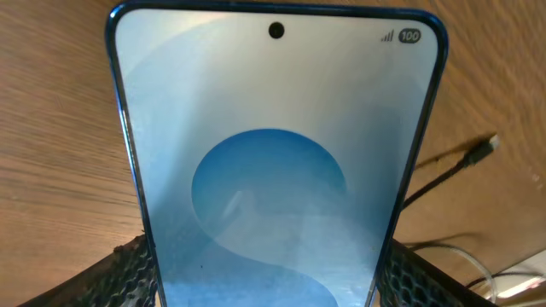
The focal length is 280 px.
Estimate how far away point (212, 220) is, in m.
0.083
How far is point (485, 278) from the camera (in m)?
0.447
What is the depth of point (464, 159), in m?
0.207
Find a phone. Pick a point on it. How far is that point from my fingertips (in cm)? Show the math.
Where the fingertips would meet: at (270, 252), depth: about 9.5 cm
Phone: at (275, 93), depth: about 6.5 cm
Forward = object depth - fingertip depth = 6.5 - 9.5 = -3.0 cm
Right of the fingertips: about 0.2 cm
Down from the fingertips: about -4.8 cm
Straight-line distance = sqrt(forward^2 + right^2 + down^2) = sqrt((-3.0)^2 + 0.2^2 + (-4.8)^2) = 5.7 cm
